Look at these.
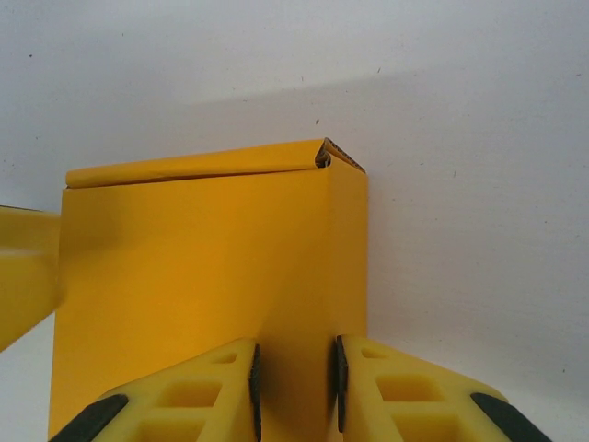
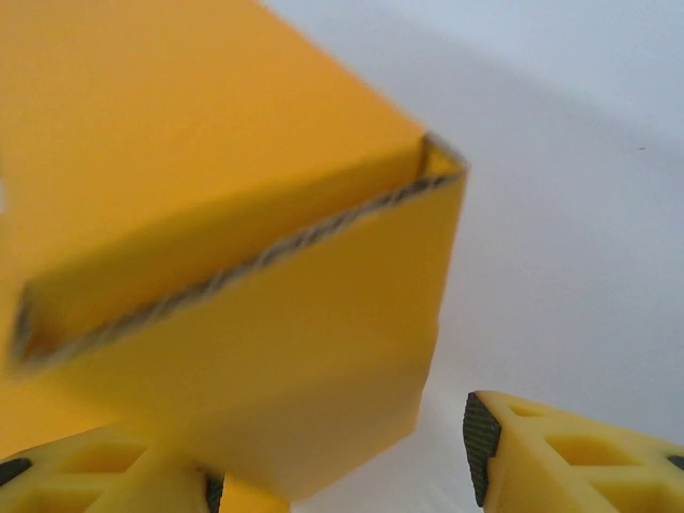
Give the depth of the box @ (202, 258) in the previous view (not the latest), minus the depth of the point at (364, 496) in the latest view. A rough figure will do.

-9 cm

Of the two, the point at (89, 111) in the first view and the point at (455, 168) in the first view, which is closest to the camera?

The point at (455, 168) in the first view

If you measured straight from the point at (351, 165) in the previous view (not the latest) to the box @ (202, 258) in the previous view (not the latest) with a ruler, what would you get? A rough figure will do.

5 cm

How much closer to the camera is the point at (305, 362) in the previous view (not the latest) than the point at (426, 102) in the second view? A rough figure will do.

16 cm

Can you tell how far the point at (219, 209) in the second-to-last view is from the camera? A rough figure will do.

9 cm

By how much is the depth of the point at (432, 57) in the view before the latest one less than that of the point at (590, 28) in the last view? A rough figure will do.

11 cm

